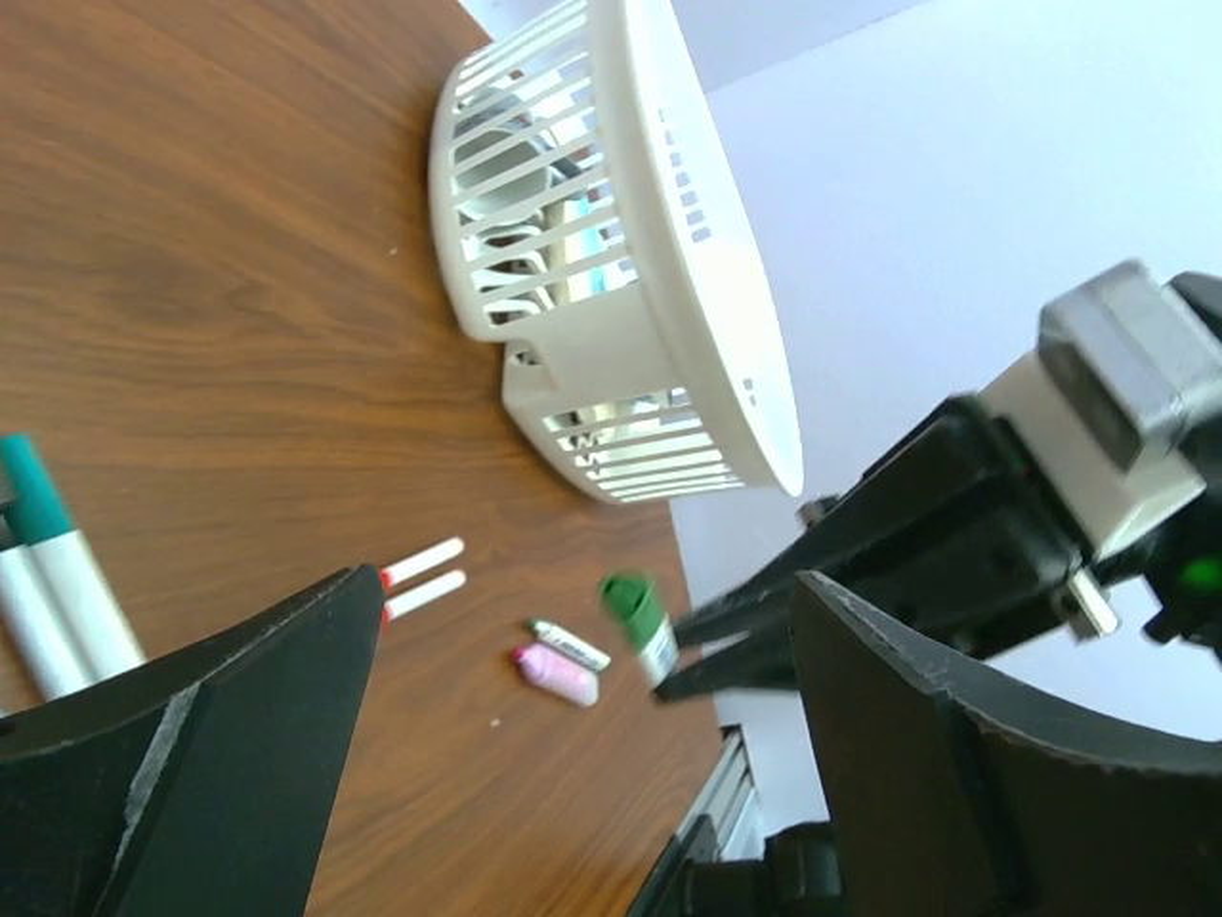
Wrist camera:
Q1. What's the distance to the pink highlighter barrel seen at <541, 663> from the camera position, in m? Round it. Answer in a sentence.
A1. The distance from the camera to the pink highlighter barrel seen at <541, 663> is 0.45 meters.

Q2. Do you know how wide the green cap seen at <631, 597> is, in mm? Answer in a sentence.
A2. The green cap seen at <631, 597> is approximately 12 millimeters in width.

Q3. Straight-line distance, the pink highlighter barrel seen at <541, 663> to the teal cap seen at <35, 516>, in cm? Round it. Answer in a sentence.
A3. The distance from the pink highlighter barrel seen at <541, 663> to the teal cap seen at <35, 516> is 29 centimeters.

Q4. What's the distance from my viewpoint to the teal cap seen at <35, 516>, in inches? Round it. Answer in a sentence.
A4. The teal cap seen at <35, 516> appears at a camera distance of 8 inches.

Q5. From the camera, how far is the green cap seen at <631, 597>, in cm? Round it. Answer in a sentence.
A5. The distance from the camera to the green cap seen at <631, 597> is 18 centimeters.

